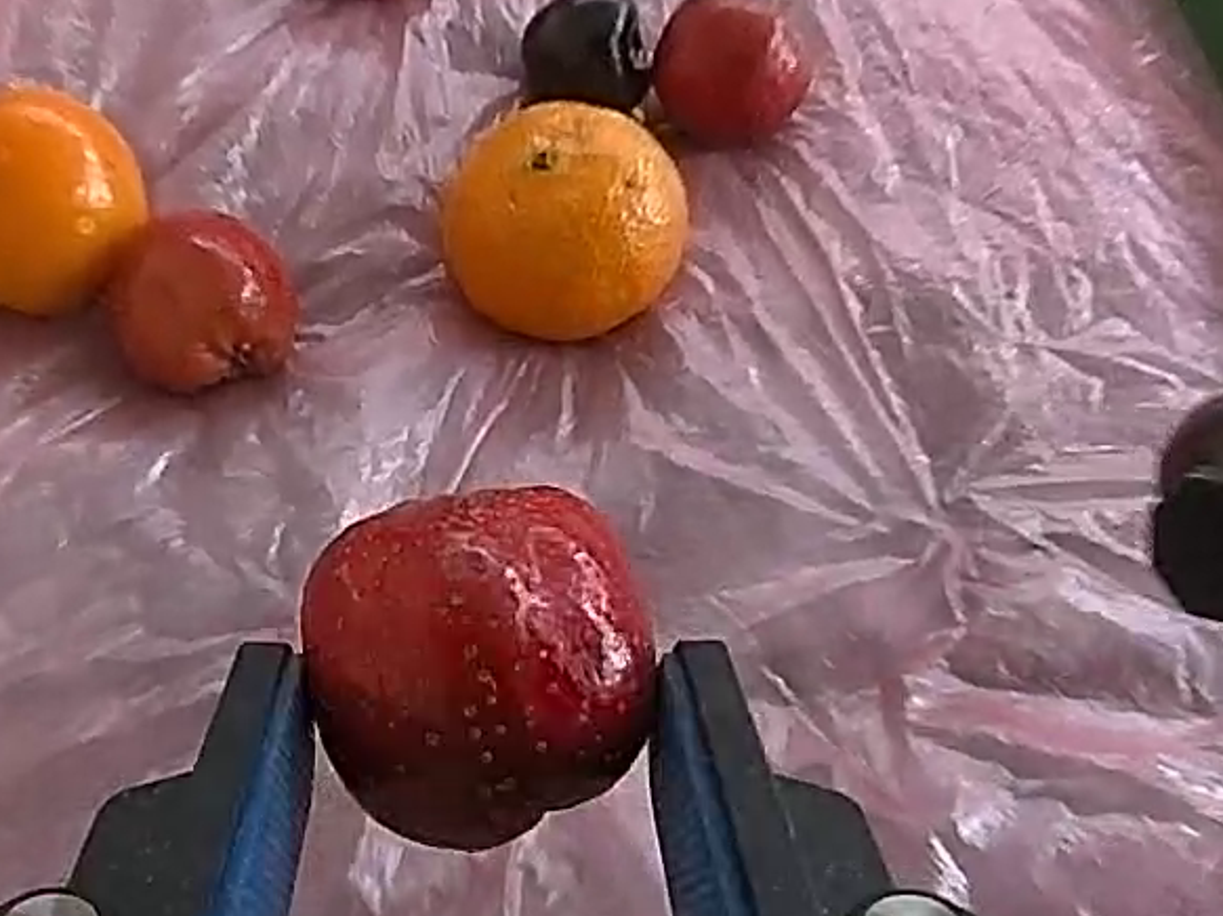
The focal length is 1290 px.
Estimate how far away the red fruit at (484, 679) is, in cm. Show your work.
Real span ≈ 3.2 cm
Edge pixels: (439, 498), (522, 830)
Span in pixels = √((522 − 439)² + (830 − 498)²) = 342 px
Depth = focal length × real span ÷ span in pixels = 1290 × 3.2 ÷ 342 = 12.1 cm
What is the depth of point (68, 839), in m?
0.167
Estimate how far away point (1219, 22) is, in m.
0.309
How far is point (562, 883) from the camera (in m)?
0.171
